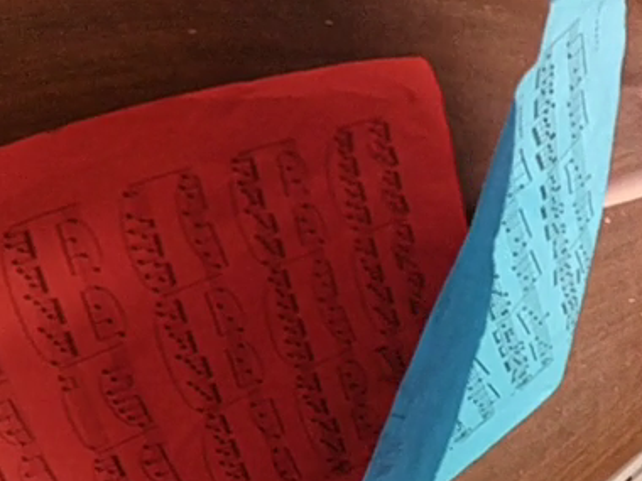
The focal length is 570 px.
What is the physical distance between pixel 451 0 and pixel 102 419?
26.2cm

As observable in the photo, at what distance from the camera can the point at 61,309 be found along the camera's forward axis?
0.628ft

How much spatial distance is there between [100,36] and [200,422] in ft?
0.511

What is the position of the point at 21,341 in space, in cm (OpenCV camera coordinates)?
(-10.8, 3.3, 18.3)

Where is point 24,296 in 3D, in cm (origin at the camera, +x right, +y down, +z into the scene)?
(-10.6, 1.7, 18.4)

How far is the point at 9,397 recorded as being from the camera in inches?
7.08

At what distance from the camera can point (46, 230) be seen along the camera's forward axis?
18.9 cm

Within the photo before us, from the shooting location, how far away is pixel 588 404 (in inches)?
13.76

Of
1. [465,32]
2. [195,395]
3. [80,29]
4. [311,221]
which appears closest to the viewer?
[80,29]

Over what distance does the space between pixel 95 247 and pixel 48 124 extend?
0.049 m

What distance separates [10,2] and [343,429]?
22.8 cm

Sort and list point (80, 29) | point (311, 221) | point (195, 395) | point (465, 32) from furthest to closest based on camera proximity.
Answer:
point (465, 32) > point (311, 221) > point (195, 395) > point (80, 29)

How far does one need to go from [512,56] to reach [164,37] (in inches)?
7.78

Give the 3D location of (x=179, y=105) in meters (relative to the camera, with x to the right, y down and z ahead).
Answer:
(-0.055, -0.053, 0.213)

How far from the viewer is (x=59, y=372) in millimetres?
190

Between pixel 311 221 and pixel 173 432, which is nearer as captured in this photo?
pixel 173 432

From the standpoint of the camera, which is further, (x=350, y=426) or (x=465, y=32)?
(x=465, y=32)

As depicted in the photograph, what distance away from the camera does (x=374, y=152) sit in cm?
25.6

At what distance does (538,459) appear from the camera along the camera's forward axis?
32.2 centimetres

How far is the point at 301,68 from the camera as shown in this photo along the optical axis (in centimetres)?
24.0

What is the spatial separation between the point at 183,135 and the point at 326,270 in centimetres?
8.4

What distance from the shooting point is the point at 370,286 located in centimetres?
25.7

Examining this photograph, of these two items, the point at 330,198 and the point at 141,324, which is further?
the point at 330,198
